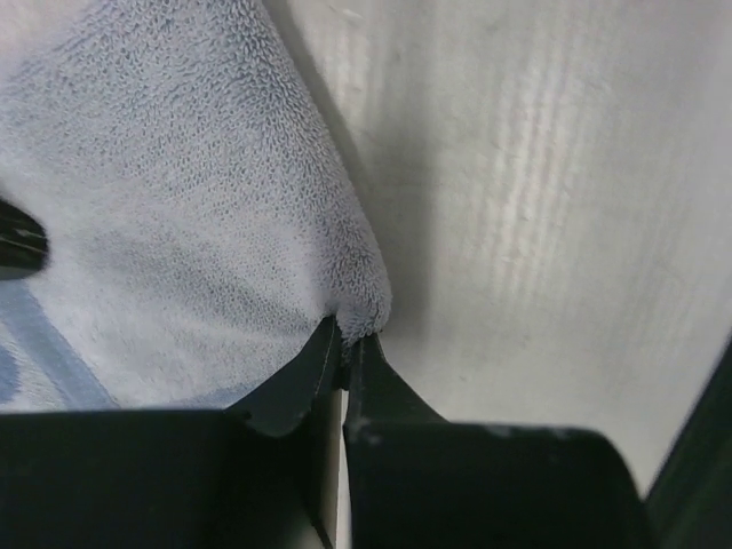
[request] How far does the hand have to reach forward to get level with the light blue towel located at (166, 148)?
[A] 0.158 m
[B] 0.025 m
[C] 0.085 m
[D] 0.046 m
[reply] B
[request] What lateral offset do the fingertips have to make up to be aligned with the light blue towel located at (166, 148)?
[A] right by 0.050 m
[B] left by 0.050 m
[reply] B
